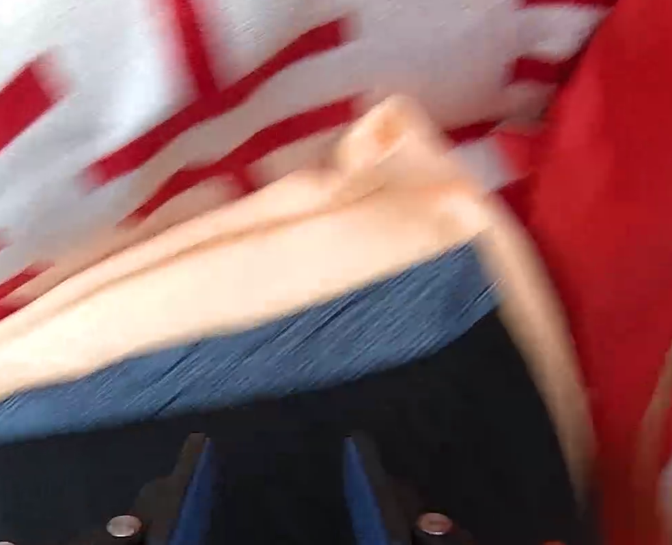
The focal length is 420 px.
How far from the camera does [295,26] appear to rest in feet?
0.487

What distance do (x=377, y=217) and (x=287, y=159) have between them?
0.053 meters

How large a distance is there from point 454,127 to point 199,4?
140mm

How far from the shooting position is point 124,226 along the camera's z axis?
0.210m

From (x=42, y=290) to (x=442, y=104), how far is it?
10.36 inches

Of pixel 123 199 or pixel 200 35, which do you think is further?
pixel 123 199

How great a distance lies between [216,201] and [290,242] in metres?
0.048

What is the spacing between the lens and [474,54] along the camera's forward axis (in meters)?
0.175

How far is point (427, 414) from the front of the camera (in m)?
0.162

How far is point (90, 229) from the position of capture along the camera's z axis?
204mm

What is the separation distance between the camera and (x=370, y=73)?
0.582ft

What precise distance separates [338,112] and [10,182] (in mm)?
162

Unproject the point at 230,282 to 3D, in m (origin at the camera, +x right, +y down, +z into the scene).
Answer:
(-0.052, 0.005, 0.204)

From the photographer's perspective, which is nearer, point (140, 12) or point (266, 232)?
point (140, 12)

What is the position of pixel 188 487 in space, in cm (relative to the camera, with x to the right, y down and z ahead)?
(-3.1, 4.6, 7.9)

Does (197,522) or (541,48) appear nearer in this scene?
(197,522)

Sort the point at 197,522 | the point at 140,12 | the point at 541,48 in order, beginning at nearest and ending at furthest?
the point at 197,522 → the point at 140,12 → the point at 541,48

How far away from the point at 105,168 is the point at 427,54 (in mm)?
157

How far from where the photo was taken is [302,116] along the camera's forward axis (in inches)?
7.42

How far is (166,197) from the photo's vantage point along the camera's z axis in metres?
0.203

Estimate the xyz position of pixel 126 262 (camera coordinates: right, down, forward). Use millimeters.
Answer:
(-117, -9, 217)

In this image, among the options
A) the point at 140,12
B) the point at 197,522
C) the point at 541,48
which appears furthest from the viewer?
the point at 541,48

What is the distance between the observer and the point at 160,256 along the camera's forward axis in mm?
214
